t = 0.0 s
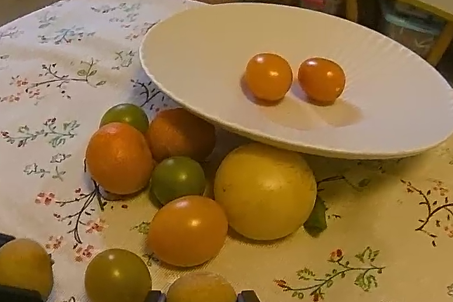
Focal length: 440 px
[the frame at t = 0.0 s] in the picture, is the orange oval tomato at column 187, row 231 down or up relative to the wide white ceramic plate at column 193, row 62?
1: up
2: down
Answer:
2
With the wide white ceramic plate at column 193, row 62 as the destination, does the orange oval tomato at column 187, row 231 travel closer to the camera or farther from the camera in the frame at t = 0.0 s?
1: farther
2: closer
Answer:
1
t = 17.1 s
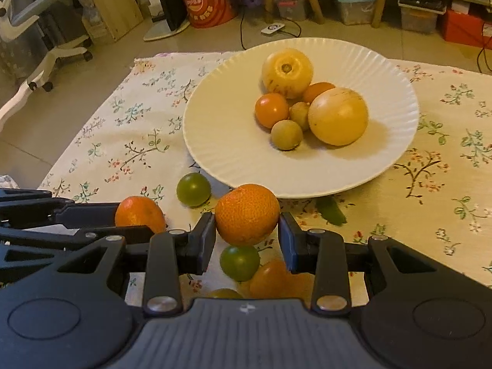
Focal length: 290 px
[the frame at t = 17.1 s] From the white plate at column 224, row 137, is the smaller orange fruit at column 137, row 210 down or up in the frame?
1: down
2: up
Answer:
1
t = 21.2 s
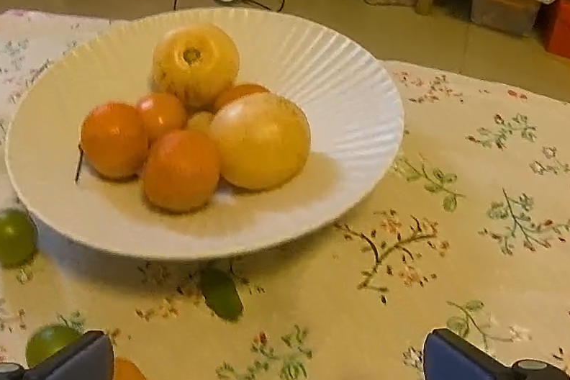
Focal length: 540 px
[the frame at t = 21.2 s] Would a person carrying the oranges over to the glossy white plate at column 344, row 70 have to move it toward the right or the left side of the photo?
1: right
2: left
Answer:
1
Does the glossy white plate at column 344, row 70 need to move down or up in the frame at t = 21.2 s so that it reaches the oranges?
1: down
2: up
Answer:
1
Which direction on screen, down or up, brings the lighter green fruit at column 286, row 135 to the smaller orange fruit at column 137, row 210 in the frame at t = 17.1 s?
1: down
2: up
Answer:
1
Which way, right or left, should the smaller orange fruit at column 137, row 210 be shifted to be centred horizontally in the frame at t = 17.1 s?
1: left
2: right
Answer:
2
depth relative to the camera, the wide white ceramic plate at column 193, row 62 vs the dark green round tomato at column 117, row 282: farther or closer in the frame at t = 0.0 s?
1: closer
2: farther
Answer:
2
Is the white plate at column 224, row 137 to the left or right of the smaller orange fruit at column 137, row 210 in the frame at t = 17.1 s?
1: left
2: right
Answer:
2
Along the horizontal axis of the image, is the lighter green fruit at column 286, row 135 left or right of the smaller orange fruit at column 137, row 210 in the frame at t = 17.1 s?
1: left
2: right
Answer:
2
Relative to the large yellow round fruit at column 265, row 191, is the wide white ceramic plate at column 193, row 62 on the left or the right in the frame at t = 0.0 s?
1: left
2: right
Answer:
1
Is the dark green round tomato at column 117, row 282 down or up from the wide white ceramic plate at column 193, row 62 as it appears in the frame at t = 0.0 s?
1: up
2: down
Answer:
2
